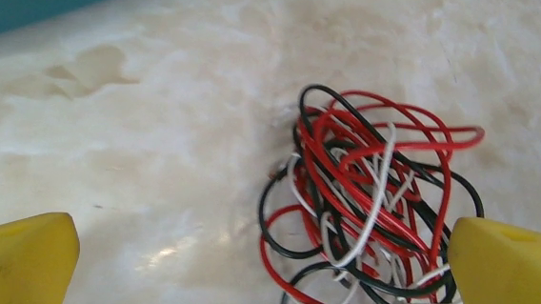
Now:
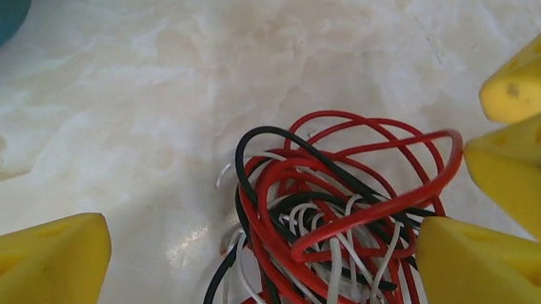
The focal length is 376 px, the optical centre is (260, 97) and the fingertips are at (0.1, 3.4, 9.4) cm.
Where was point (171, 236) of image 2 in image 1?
[235, 154]
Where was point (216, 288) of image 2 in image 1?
[266, 194]
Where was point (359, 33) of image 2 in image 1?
[394, 43]
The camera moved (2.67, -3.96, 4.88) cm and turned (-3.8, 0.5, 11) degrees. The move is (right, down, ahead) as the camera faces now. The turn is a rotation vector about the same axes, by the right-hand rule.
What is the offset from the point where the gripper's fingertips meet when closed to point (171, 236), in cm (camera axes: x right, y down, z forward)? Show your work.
In image 1: (235, 154)
Lens distortion: small
With the camera's turn undone = (235, 154) rotated by (3.8, -0.5, -11) degrees = (241, 133)
Disparity in y = 133 - 236 = -103 px
Pixels from centre = 133 - 97 = 36 px
Depth = (focal length * move down - pixels from centre * move ahead) / disparity = (376 * (-3.96) - 36 * 4.88) / (-103) = (-1488.96 - 175.68) / (-103) = -1664.64 / (-103) = 16.2 cm
Right of the camera = (x - centre x) * depth / focal length = (171 - 260) * 16.2 / 376 = -3.8 cm
Down from the camera = (y - centre y) * depth / focal length = (236 - 97) * 16.2 / 376 = 6.0 cm
From the fingertips = (right, down, depth) - fingertips = (-3.8, 6.0, 16.2) - (0.1, 3.4, 9.4) = (-3.9, 2.6, 6.8) cm
Between the fingers? no
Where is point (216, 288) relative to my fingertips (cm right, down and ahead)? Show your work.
In image 1: (266, 194)
Lens distortion: small
With the camera's turn undone = (266, 194) rotated by (3.8, -0.5, -11) degrees = (278, 165)
Disparity in y = 165 - 288 = -123 px
Pixels from centre = 165 - 97 = 68 px
Depth = (focal length * move down - pixels from centre * move ahead) / disparity = (376 * (-3.96) - 68 * 4.88) / (-123) = (-1488.96 - 331.84) / (-123) = -1820.8 / (-123) = 14.8 cm
Right of the camera = (x - centre x) * depth / focal length = (216 - 260) * 14.8 / 376 = -1.7 cm
Down from the camera = (y - centre y) * depth / focal length = (288 - 97) * 14.8 / 376 = 7.5 cm
From the fingertips = (right, down, depth) - fingertips = (-1.7, 7.5, 14.8) - (0.1, 3.4, 9.4) = (-1.8, 4.1, 5.4) cm
Between the fingers? no
